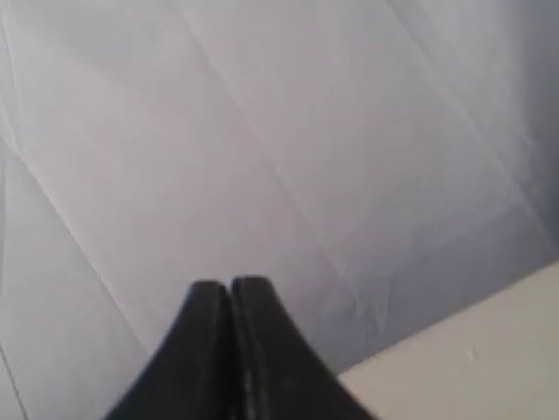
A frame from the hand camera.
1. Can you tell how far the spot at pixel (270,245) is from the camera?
81.9 centimeters.
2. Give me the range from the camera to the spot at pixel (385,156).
79.7 centimeters.
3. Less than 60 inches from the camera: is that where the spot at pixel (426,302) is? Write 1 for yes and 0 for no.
1
